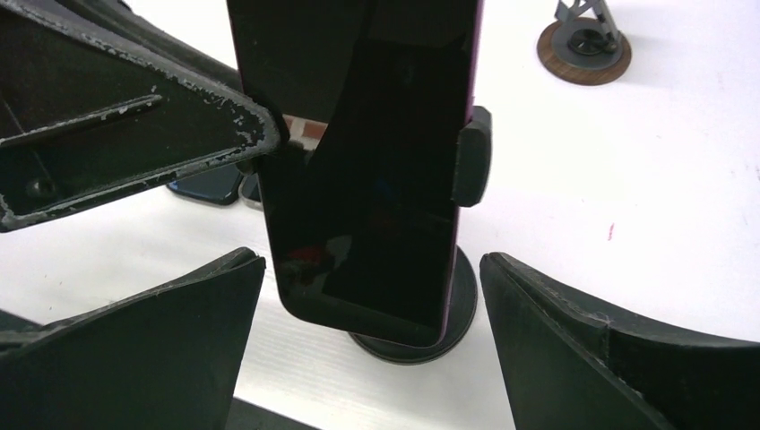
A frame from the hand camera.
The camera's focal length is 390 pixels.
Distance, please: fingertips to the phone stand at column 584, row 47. Approx. 0.382 m.
